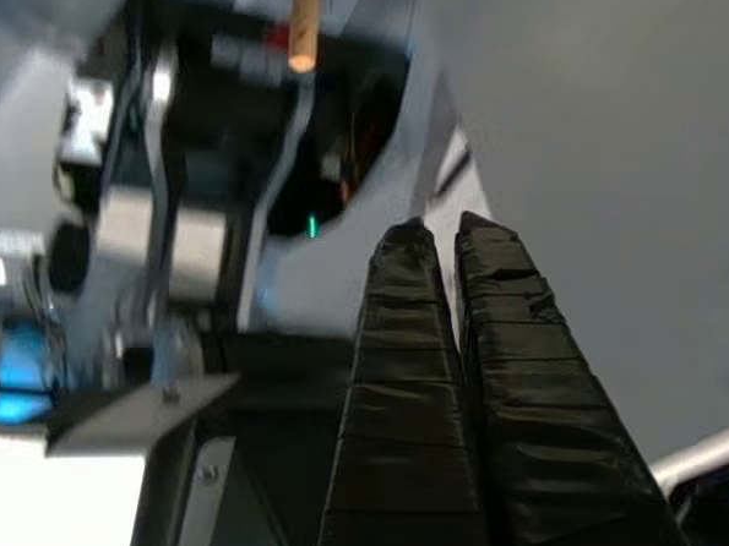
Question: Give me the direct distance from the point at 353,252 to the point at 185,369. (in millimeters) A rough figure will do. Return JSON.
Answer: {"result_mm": 447}

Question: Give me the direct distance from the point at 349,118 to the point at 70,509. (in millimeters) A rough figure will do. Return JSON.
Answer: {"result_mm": 501}

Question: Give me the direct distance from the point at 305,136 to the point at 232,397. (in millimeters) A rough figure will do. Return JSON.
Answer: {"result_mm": 425}

